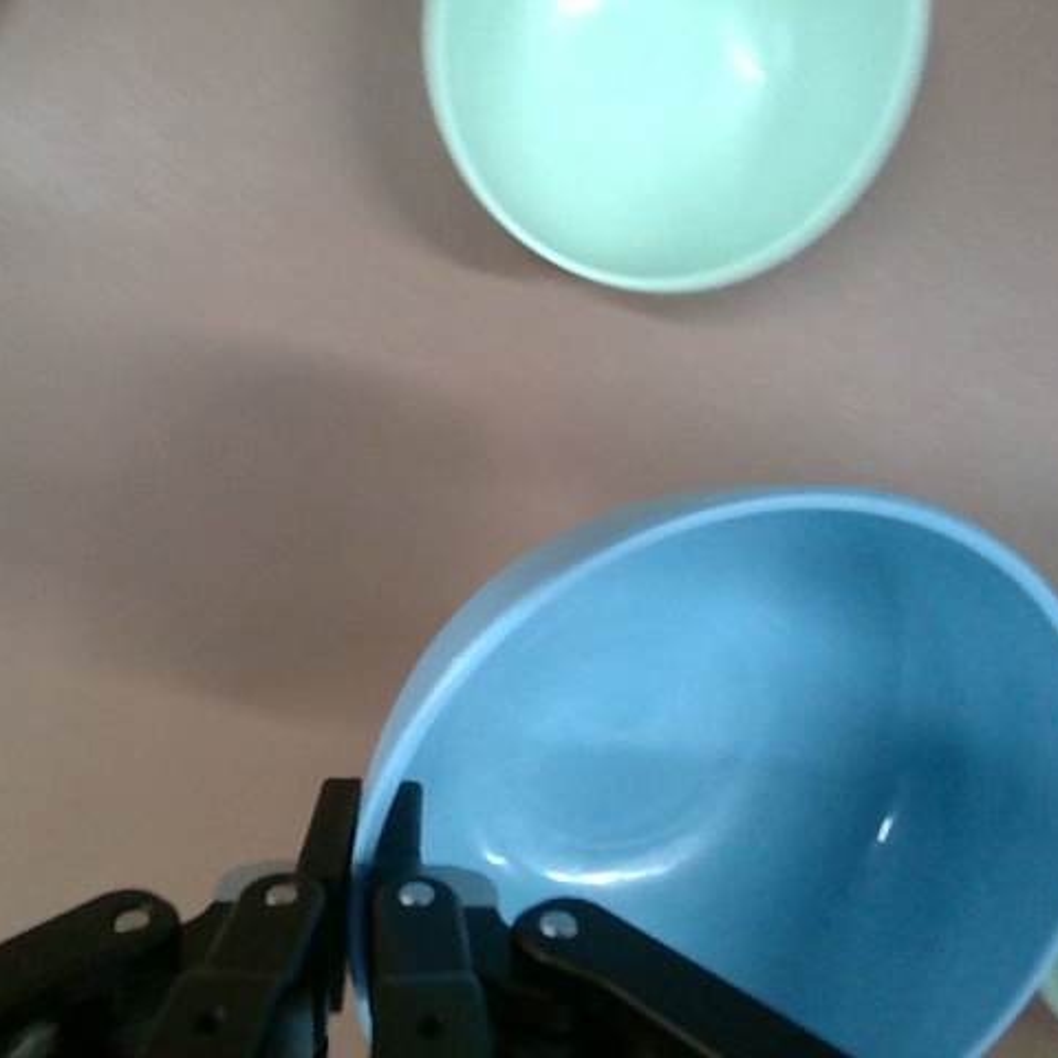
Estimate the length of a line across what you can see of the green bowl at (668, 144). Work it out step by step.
Physical span ~ 12.5 cm
Edge pixels: (448, 146), (891, 146)
Span in pixels = 891 - 448 = 443 px
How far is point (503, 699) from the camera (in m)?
0.177
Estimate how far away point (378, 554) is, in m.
0.330
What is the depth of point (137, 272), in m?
0.305
